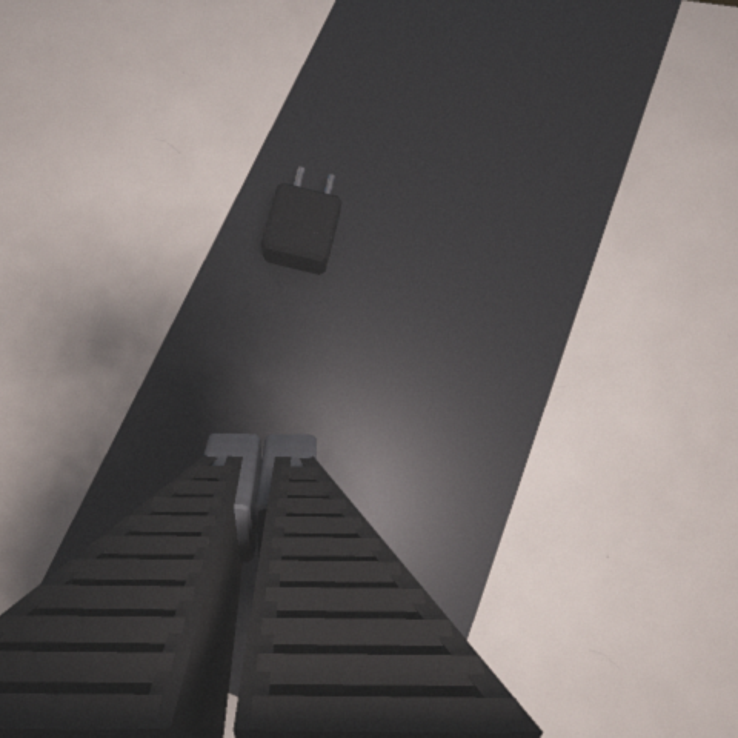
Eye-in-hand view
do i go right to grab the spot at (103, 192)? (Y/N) N
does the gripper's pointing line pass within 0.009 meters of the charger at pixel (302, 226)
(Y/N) N
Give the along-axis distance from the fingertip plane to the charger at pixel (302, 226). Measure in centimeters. ~21.1 centimeters
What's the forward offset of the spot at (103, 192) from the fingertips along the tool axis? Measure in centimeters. ~24.8 centimeters
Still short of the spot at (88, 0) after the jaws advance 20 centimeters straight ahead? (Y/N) Y
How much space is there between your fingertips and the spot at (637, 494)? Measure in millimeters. ~284 millimeters
